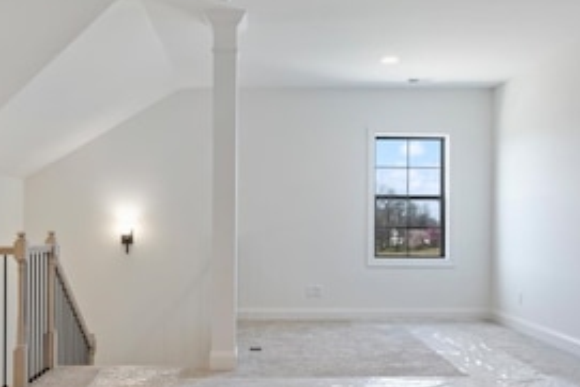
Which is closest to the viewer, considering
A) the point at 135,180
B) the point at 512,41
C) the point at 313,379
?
the point at 313,379

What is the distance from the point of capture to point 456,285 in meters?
7.34

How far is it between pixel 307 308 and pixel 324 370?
248 centimetres

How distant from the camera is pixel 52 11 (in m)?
4.39

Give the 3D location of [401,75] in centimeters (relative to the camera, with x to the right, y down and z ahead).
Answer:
(120, -128, 676)

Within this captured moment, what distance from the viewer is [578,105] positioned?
5.51 meters

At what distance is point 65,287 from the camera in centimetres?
520

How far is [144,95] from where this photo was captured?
6.68m

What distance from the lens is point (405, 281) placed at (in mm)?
7290

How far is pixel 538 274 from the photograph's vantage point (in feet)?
20.4

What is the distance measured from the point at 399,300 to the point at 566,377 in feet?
9.14

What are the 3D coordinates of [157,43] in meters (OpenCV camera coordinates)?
(-1.23, -1.36, 5.47)

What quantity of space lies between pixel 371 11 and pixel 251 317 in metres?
3.85

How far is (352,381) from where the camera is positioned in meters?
4.34

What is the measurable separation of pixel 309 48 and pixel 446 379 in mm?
3121

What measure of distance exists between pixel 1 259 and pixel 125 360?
1.92m

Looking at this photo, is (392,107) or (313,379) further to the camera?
(392,107)

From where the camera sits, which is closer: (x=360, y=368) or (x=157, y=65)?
(x=360, y=368)

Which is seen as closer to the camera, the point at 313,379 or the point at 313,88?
the point at 313,379

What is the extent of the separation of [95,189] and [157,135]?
3.29ft

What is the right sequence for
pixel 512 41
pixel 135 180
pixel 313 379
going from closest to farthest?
pixel 313 379, pixel 512 41, pixel 135 180

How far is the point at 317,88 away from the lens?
23.9 feet

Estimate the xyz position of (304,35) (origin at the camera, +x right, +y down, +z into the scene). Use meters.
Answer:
(0.11, -1.35, 5.25)
